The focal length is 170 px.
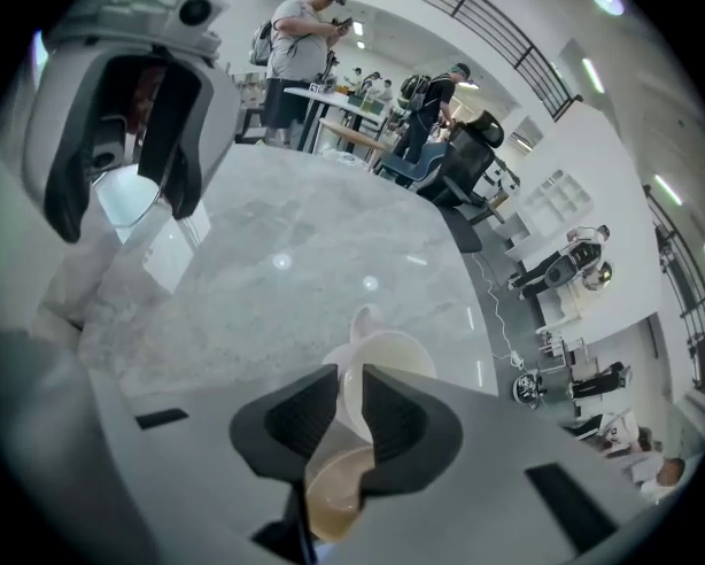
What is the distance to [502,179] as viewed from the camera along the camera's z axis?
8.345 ft

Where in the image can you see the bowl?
(339, 501)

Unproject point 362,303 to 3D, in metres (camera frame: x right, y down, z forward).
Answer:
(0.014, 0.030, 0.240)

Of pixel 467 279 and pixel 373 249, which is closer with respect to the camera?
pixel 373 249

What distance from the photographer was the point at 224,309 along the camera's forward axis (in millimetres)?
173

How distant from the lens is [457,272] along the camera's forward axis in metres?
0.358

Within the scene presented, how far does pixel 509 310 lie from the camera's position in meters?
1.784

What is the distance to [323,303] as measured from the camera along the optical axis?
22.0 cm

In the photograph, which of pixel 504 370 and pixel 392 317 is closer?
pixel 392 317

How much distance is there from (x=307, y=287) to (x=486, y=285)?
2314 millimetres

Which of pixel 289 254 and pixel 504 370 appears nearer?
pixel 289 254

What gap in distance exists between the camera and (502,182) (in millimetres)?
2580

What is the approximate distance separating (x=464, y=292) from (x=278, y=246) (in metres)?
0.369

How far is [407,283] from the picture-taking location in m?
0.288

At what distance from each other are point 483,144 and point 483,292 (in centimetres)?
150.9

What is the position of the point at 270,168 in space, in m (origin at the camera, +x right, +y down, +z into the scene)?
(-0.176, -0.245, 0.312)

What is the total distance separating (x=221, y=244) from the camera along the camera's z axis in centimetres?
20.5

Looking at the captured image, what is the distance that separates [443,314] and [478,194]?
13.446 ft
